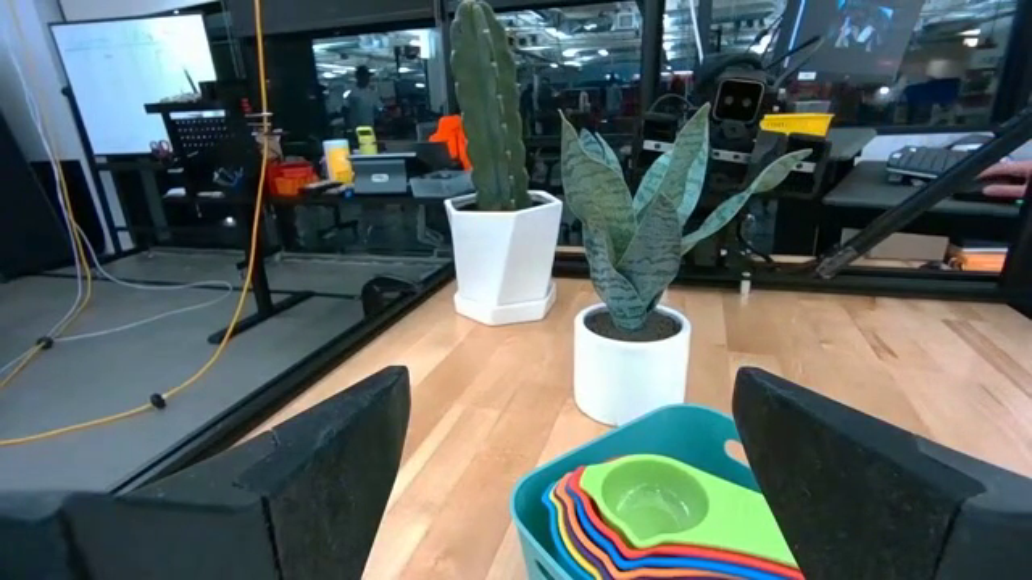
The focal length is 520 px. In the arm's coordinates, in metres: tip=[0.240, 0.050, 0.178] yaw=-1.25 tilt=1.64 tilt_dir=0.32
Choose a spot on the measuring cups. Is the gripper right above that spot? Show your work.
Measuring cups: pixel (661, 503)
Where the gripper would land: below the image
Error right in the image: about 0.059 m
Error up in the image: about 0.126 m
Image right, in the arm's axes = (cos(yaw), sin(yaw)) = (cos(-1.25), sin(-1.25)) = (0.315, -0.949)
Image up, in the arm's axes = (-sin(yaw), cos(yaw)) = (0.949, 0.315)
Move = error right * image right + error up * image up = 0.059 * (0.315, -0.949) + 0.126 * (0.949, 0.315) = (0.138, -0.016) m
Target = tip + move = (0.240, 0.050) + (0.138, -0.016) = (0.378, 0.034) m
Length of the move = sqrt(0.138^2 + (-0.016)^2) = 0.139 m
Lined up (within 0.02 m)? 0.139 >= 0.02, so no
